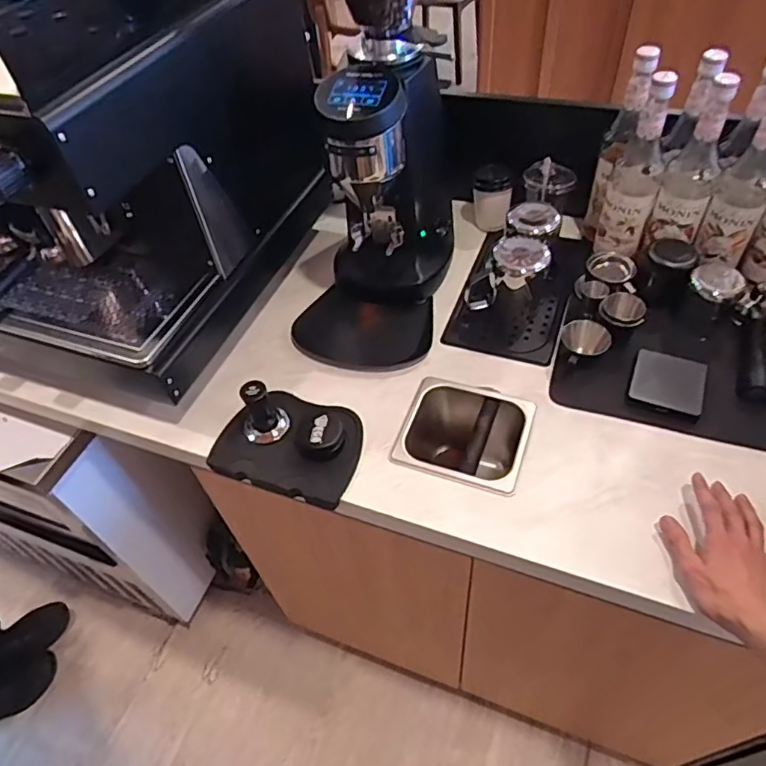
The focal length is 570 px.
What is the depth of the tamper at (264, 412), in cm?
78.5
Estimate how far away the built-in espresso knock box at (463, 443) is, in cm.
84.3
